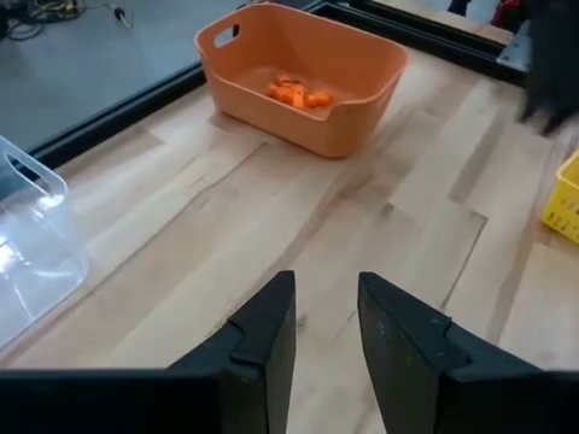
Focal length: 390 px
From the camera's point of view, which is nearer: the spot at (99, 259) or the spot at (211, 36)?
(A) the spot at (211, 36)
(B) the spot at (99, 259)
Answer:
B
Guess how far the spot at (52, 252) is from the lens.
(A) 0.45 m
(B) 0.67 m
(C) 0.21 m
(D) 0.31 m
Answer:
D
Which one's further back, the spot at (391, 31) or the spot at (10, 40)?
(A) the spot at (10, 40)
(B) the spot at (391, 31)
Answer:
A
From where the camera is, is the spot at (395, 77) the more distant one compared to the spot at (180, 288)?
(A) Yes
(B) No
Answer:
A
